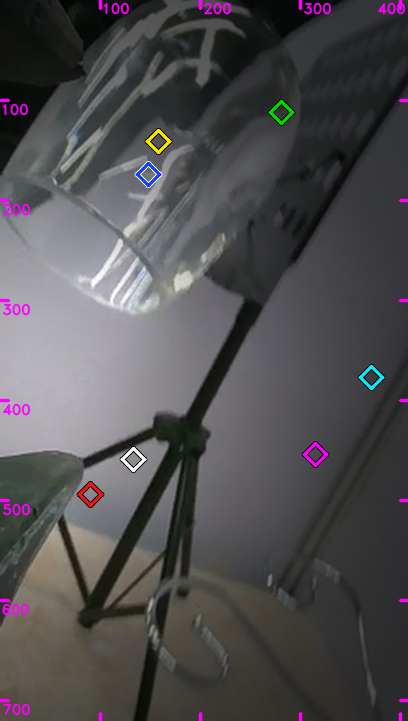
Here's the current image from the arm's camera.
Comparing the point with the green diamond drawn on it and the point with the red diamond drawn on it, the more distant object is the point with the red diamond drawn on it.
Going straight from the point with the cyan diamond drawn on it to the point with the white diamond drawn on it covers 370 mm.
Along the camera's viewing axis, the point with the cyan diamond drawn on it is 1074 mm out.
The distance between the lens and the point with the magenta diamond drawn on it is 1102 mm.
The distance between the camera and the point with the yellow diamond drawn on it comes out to 174 mm.
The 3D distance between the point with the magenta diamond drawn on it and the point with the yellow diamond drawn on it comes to 964 mm.
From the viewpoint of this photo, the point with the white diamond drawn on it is 1040 mm away.
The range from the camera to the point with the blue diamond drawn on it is 175 mm.
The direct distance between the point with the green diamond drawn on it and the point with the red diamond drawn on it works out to 903 mm.
